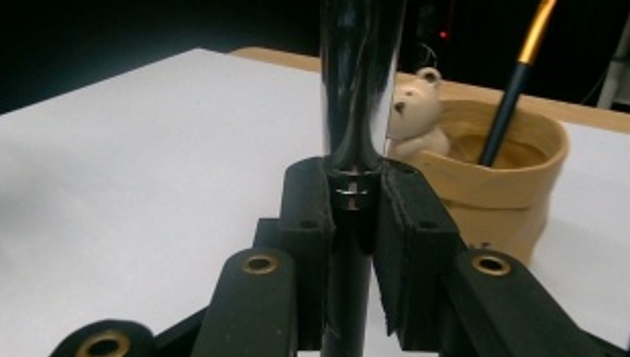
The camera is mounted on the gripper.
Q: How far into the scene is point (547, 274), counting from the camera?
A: Its depth is about 22.9 cm.
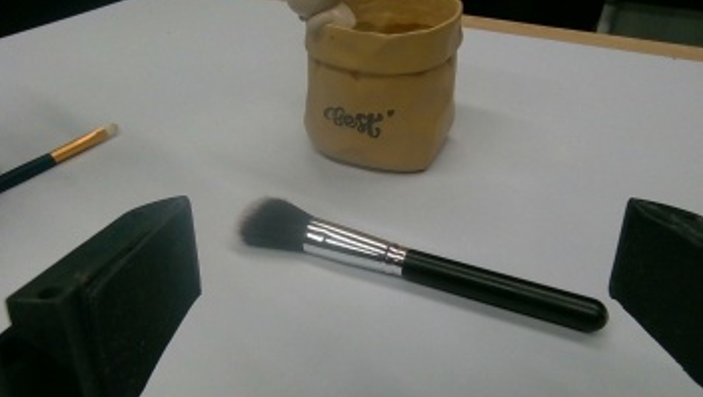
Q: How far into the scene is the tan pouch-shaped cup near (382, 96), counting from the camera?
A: Its depth is about 20.3 cm.
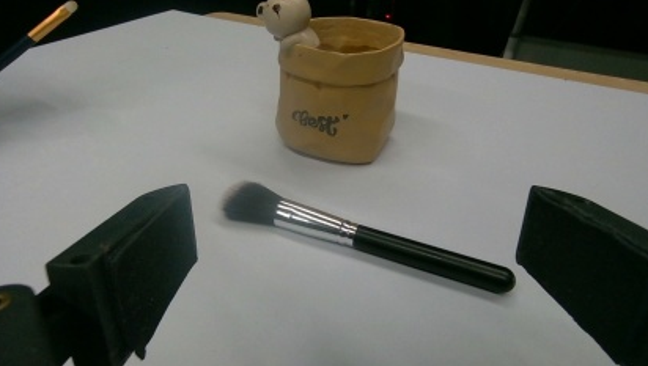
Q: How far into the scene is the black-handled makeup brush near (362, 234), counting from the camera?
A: Its depth is about 16.9 cm.
